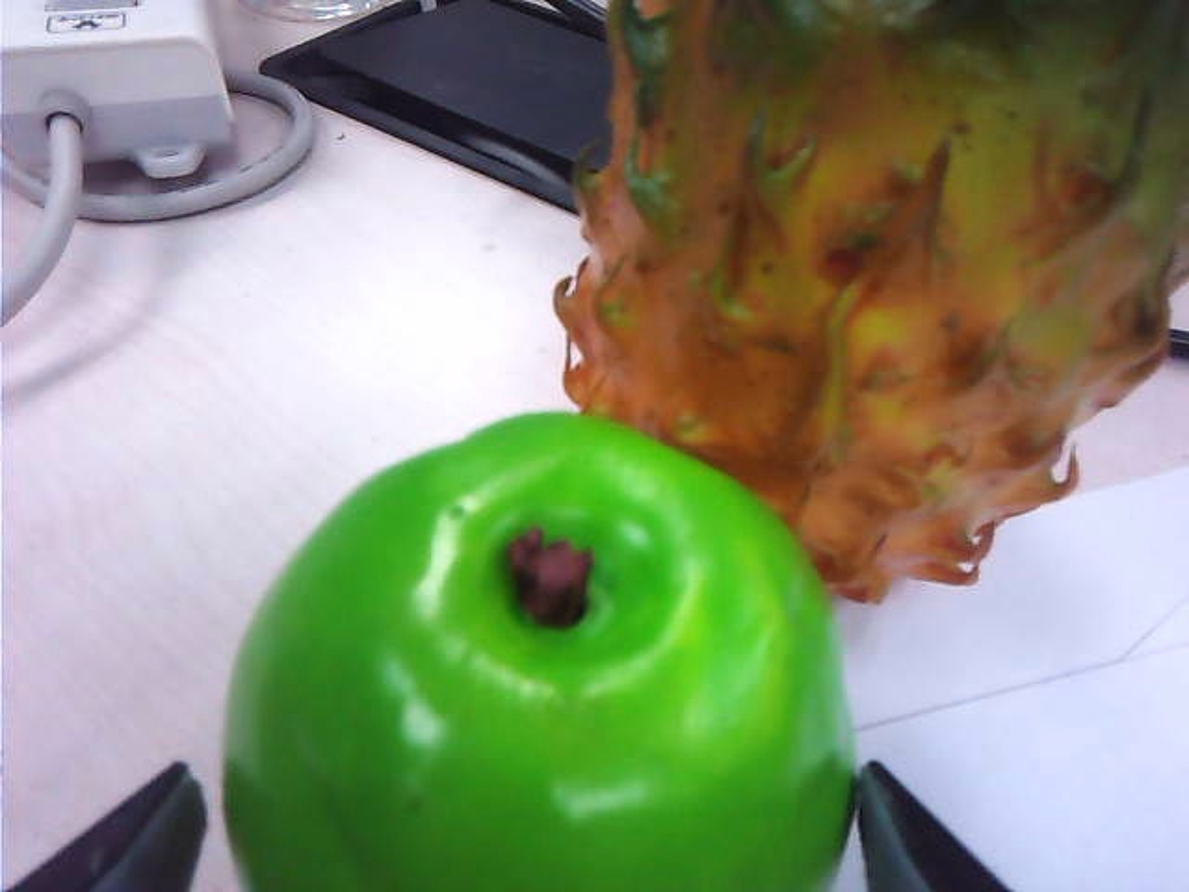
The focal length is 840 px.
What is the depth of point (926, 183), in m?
0.09
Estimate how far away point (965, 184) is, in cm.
9.2
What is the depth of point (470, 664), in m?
0.08
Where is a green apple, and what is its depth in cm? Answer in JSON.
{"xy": [541, 707], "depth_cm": 7.6}
